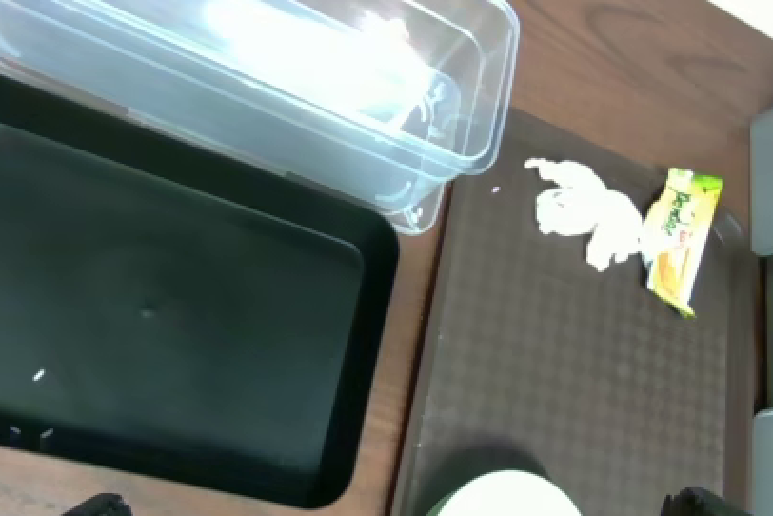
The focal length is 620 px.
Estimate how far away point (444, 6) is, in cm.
40.6
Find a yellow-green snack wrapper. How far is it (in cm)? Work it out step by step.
Position in the image: (684, 210)
Endpoints: (644, 233), (703, 247)
Size in the image = sqrt((703 - 644)^2 + (247 - 233)^2) = 61 px
Physical size: about 5.2 cm
Depth = focal length * physical size / size in the image = 620 * 5.2 / 61 = 52.9 cm
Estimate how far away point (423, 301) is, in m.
0.436
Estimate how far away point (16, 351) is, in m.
0.336
